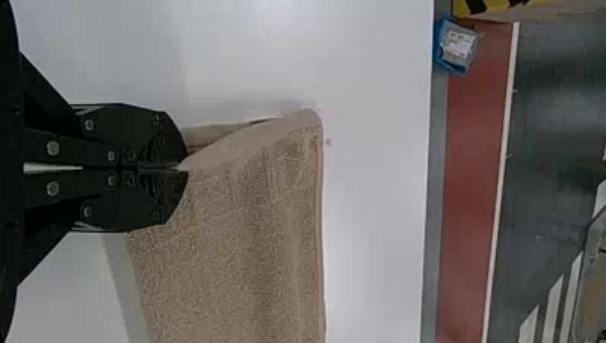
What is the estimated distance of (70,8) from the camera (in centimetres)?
16.9

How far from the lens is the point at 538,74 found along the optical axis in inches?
110.83

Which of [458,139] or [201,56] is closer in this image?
[201,56]

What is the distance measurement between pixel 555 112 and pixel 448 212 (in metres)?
2.082

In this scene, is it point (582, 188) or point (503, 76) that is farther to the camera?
point (582, 188)

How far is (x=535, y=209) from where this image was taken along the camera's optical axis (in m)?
3.383

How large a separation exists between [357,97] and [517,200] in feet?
10.823

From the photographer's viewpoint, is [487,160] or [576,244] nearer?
[487,160]

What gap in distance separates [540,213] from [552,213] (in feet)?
1.568

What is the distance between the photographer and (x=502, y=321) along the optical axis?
3.269 m

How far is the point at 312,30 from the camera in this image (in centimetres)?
27.3

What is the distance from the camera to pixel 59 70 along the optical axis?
171 mm

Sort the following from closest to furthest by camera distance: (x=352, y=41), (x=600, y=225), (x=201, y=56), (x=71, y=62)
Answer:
(x=71, y=62) < (x=201, y=56) < (x=352, y=41) < (x=600, y=225)

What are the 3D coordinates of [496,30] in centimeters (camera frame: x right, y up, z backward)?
(129.7, 94.5, -218.8)

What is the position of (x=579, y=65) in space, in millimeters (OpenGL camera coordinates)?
(2956, 1133, -3503)

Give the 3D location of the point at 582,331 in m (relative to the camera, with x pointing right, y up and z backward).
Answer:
(4.638, -2.662, -5.501)

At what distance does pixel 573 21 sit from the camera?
3.145m

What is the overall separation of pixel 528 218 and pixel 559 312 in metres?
2.557

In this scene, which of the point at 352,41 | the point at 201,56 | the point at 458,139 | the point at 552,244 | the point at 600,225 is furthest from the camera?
the point at 600,225

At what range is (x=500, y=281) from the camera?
305.9cm

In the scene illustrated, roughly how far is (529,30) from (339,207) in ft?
9.888

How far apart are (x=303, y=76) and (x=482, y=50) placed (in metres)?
2.278

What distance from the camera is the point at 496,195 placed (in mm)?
2654
